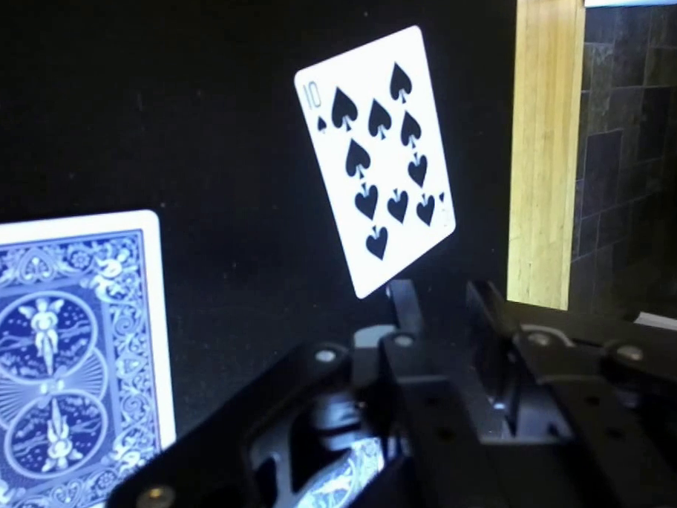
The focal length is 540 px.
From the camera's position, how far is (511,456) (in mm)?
90

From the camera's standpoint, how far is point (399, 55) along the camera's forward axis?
21.0 cm

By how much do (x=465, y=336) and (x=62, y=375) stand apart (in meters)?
0.186

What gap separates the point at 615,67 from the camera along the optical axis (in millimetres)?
1966

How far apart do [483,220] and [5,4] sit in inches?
8.10

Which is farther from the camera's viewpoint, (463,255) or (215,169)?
(463,255)

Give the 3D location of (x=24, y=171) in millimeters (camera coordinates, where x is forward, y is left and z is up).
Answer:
(139, 79, 21)

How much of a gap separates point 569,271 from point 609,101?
2.109ft

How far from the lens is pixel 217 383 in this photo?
188 millimetres

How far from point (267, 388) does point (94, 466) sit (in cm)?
9.1

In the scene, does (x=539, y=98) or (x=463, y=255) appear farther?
(x=539, y=98)

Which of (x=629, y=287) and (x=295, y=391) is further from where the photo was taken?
(x=629, y=287)

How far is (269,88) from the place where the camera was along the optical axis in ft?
0.583

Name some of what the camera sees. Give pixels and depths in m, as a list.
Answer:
- black tabletop (224, 137): 0.171 m
- blue-backed card (45, 359): 0.151 m

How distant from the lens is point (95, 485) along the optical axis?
167 mm

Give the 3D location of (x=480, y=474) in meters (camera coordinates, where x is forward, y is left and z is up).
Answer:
(0.076, -0.020, -0.031)

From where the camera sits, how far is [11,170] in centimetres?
13.7

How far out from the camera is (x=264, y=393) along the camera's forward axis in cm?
10.7
